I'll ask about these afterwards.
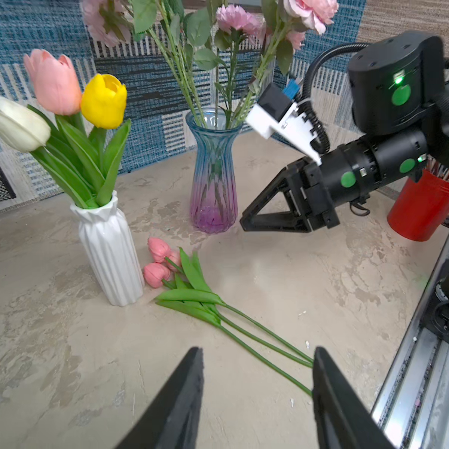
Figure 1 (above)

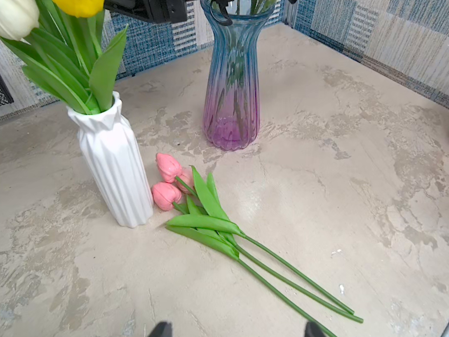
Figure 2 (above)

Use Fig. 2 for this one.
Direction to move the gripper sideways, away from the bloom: right.
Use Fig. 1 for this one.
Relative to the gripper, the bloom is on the left.
